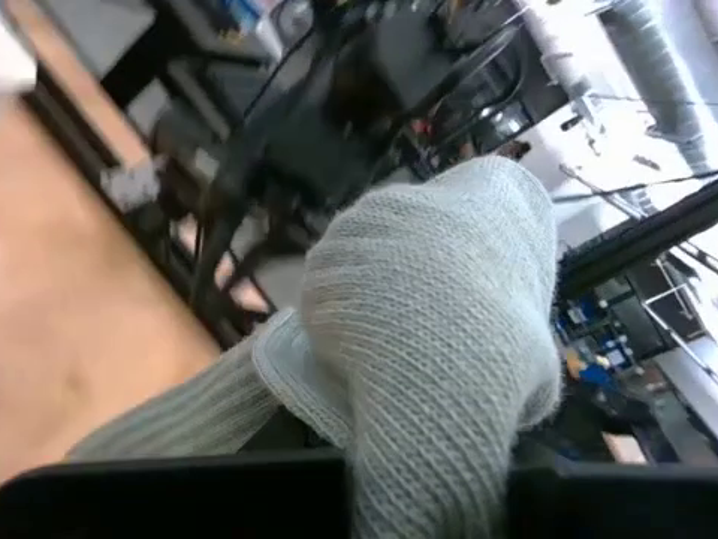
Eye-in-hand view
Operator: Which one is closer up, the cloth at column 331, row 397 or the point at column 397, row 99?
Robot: the cloth at column 331, row 397
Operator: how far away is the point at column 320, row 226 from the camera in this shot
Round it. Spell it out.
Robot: thirty-four centimetres
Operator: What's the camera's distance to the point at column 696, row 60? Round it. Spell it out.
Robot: three hundred eighty-two centimetres
